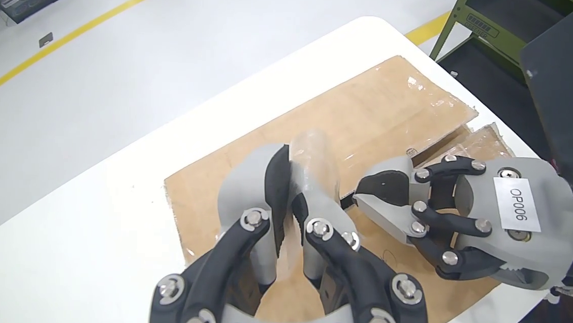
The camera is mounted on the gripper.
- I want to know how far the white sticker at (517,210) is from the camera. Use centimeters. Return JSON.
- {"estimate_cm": 13.1}
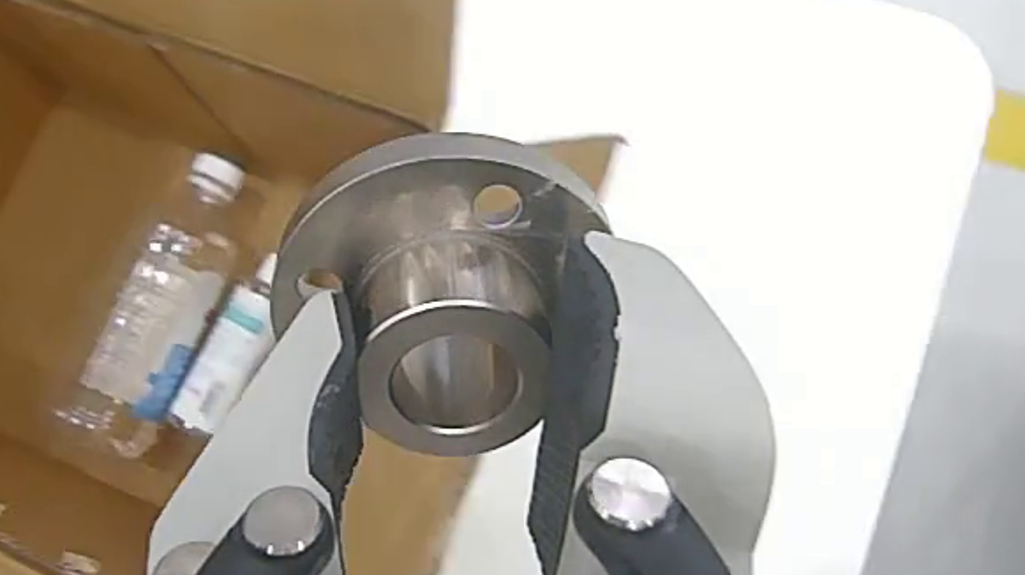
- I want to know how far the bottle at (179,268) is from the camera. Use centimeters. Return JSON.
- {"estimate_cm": 48.0}
